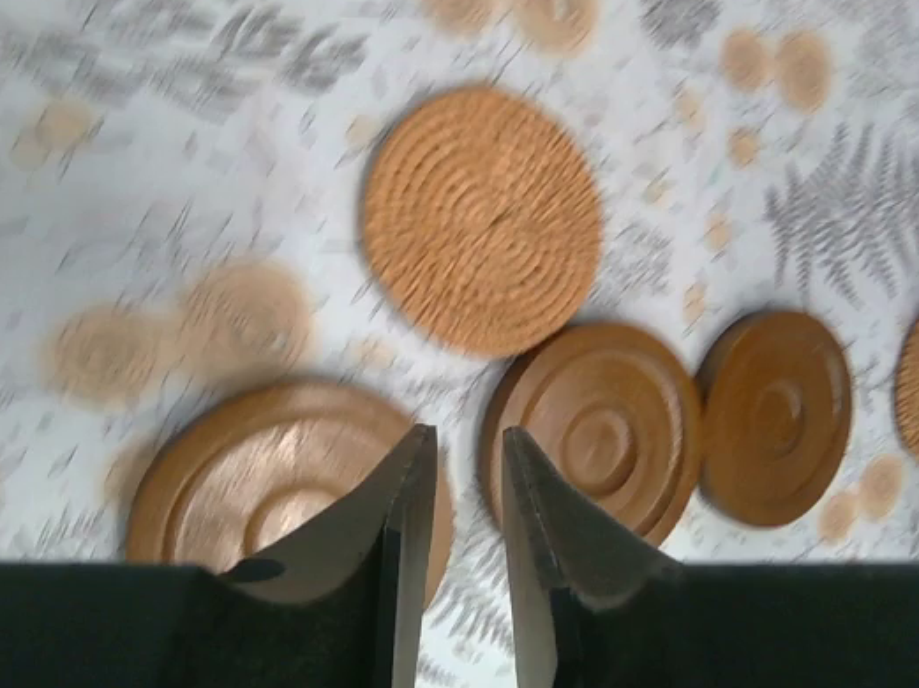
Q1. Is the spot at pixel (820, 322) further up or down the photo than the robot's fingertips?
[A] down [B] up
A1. B

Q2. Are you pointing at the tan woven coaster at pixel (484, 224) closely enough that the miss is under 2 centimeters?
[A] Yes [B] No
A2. B

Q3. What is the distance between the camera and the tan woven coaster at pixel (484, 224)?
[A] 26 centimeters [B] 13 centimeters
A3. A

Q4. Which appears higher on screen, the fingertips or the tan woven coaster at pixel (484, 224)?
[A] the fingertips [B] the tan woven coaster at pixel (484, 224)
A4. B

